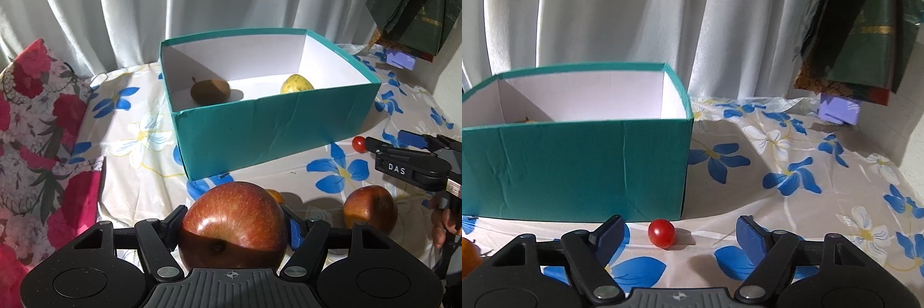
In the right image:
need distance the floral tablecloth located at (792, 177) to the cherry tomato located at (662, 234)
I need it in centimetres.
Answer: ~18.9 centimetres
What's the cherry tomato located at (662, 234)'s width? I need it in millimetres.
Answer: That'd be about 24 millimetres.
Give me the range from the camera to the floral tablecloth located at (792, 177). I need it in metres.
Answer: Depth: 0.296 metres.
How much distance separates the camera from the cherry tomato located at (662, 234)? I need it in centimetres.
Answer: About 20.5 centimetres.
